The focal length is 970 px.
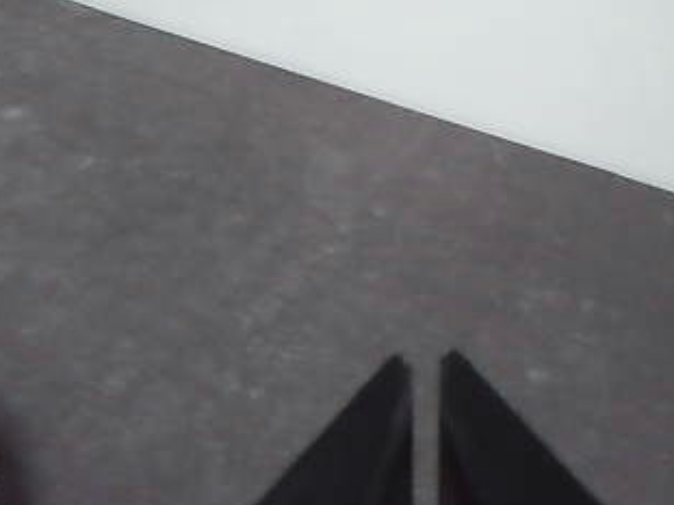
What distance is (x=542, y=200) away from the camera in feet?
2.369

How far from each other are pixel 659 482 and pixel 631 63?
34.9cm

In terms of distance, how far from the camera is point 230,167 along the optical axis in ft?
2.260

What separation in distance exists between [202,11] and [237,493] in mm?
504

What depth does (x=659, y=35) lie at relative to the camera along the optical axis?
2.322ft

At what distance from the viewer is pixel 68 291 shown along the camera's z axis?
0.560 m

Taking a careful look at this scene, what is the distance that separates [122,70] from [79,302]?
292mm

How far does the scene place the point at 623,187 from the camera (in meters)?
0.758

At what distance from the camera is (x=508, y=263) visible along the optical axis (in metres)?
0.646

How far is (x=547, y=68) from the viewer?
0.754 m

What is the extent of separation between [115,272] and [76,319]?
0.045 meters

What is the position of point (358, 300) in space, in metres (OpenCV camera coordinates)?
(0.013, 0.028, 0.590)

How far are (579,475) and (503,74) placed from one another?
37.3 centimetres

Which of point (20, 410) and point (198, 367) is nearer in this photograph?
point (20, 410)

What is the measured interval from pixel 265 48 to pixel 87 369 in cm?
40.8

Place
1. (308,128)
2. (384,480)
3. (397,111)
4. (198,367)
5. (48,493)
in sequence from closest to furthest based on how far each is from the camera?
(384,480) → (48,493) → (198,367) → (308,128) → (397,111)

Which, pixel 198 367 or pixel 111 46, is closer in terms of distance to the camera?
pixel 198 367

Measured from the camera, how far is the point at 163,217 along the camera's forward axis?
2.067 feet

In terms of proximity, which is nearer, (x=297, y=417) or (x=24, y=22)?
(x=297, y=417)

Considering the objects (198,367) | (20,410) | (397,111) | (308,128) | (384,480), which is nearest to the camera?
(384,480)

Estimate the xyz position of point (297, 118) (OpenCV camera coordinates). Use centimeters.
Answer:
(-3.1, -10.6, 76.6)

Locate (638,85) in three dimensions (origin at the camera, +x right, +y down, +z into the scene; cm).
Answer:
(23.3, -12.9, 73.4)

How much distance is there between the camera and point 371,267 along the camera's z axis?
2.030 ft
